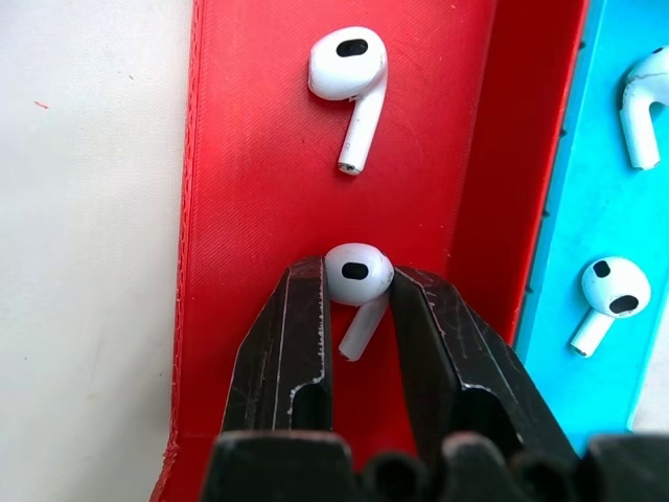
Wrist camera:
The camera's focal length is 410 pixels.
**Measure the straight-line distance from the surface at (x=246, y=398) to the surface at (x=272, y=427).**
0.7 cm

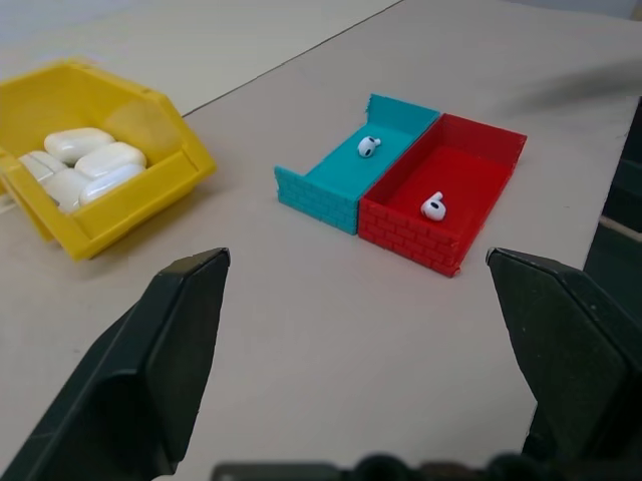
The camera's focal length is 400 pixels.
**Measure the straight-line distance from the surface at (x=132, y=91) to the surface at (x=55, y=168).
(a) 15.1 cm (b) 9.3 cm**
b

